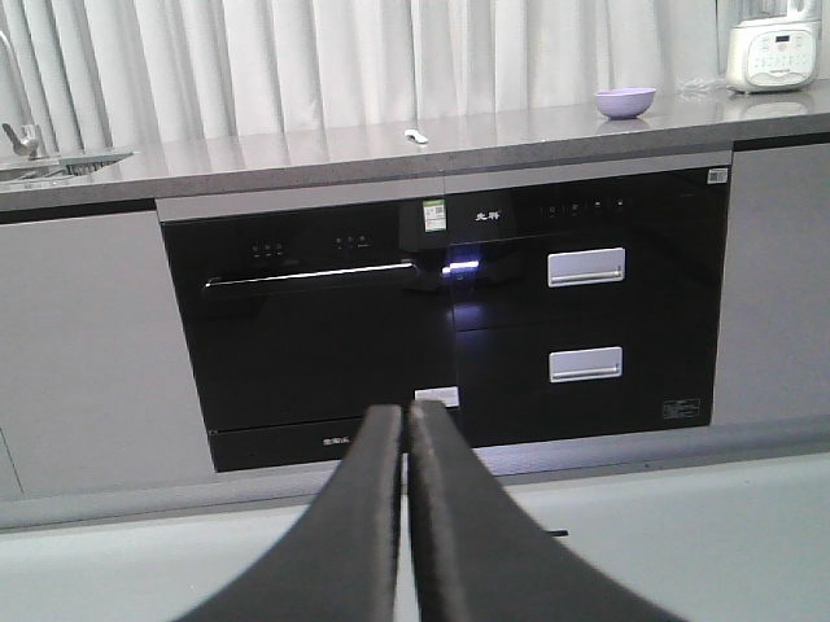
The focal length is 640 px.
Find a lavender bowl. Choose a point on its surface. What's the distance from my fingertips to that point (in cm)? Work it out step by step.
Where the fingertips would meet: at (400, 443), depth: about 12.0 cm
Lavender bowl: at (617, 103), depth: about 140.9 cm
Forward = object depth - fingertip depth = 140.9 - 12.0 = 128.9 cm
Right of the fingertips: about 47.7 cm
Down from the fingertips: about -42.5 cm
Total distance = sqrt(forward^2 + right^2 + down^2) = sqrt(128.9^2 + 47.7^2 + (-42.5)^2) = 143.9 cm
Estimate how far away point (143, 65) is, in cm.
184.9
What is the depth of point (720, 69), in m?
1.853
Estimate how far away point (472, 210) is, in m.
1.333
